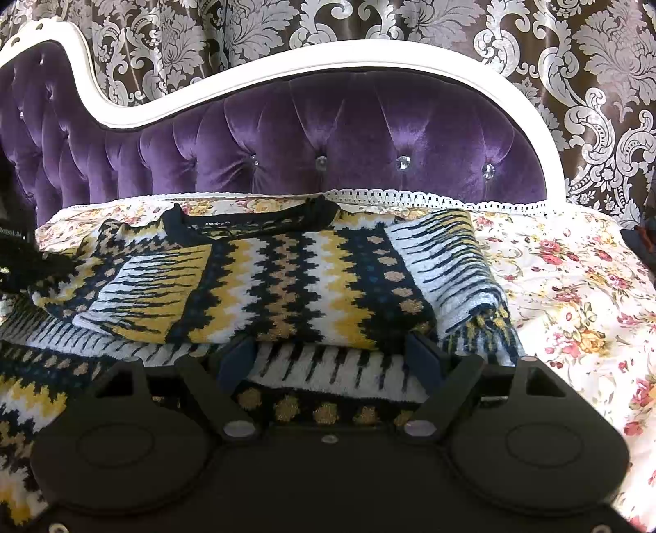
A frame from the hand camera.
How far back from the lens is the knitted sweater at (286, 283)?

188mm.

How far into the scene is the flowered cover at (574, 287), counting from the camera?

180mm.

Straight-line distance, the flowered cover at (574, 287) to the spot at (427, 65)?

281mm.

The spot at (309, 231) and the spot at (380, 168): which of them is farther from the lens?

The spot at (380, 168).

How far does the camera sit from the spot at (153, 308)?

170mm.

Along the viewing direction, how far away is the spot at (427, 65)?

284mm.

